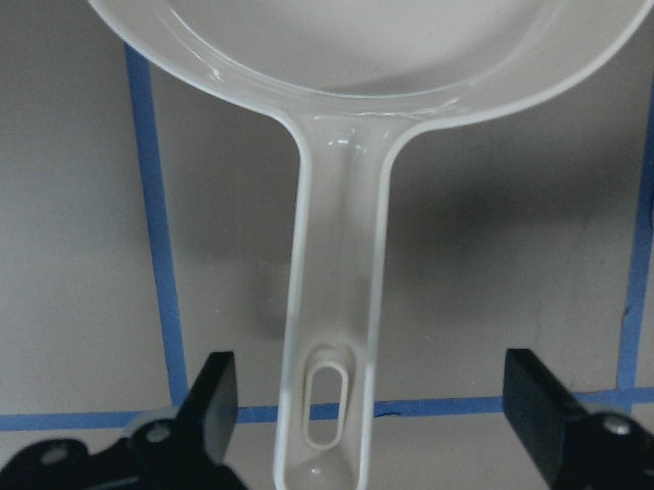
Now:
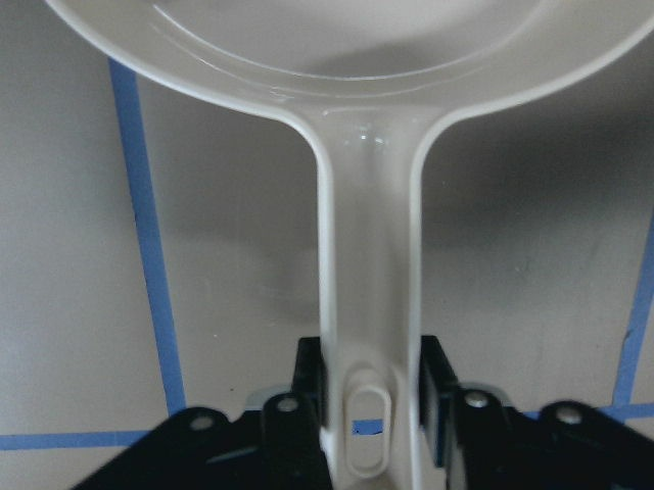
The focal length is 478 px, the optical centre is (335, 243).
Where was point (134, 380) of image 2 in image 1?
[137, 358]
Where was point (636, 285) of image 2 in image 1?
[630, 260]
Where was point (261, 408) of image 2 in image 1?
on the gripper
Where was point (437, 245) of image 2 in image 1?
[431, 219]
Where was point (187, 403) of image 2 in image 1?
[189, 383]
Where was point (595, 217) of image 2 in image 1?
[584, 191]
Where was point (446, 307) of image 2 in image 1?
[442, 283]
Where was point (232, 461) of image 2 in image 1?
on the gripper
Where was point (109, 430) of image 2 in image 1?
[112, 412]
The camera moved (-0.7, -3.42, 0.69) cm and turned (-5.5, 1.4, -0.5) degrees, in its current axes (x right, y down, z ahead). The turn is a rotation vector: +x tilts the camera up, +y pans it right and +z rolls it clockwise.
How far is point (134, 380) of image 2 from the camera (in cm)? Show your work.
Match in image 1: (137, 358)
Lens distortion: small
With the camera's turn undone = (137, 358) rotated by (5.5, -1.4, 0.5) degrees = (126, 310)
Shift in y = 310 − 380 = -70 px
Pixels from centre = 310 − 243 = 67 px
Depth = (focal length × move down − pixels from centre × move ahead) ÷ shift = (478 × (-3.42) − 67 × 0.69) ÷ (-70) = (-1634.76 − 46.23) ÷ (-70) = -1680.99 ÷ (-70) = 24.0 cm
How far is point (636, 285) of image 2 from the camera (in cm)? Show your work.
Match in image 1: (630, 260)
Lens distortion: small
With the camera's turn undone = (630, 260) rotated by (5.5, -1.4, 0.5) degrees = (614, 217)
Shift in y = 217 − 285 = -68 px
Pixels from centre = 217 − 243 = -26 px
Depth = (focal length × move down − pixels from centre × move ahead) ÷ shift = (478 × (-3.42) − (-26) × 0.69) ÷ (-68) = (-1634.76 − (-17.94)) ÷ (-68) = -1616.82 ÷ (-68) = 23.8 cm
